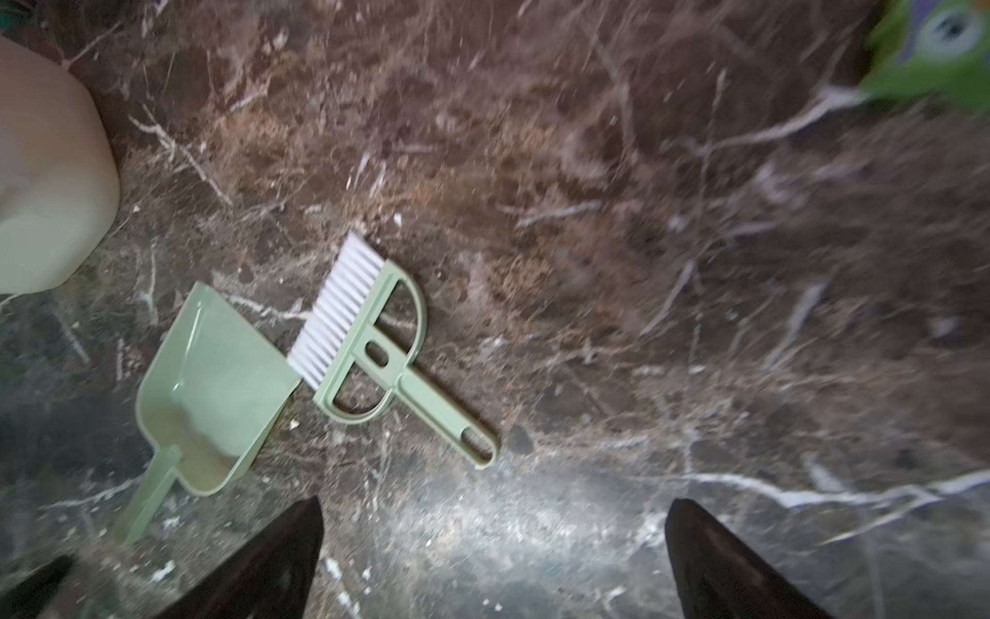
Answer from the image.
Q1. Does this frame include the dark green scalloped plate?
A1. no

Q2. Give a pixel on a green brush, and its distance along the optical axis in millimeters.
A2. column 369, row 343, 240mm

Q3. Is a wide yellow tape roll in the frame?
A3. no

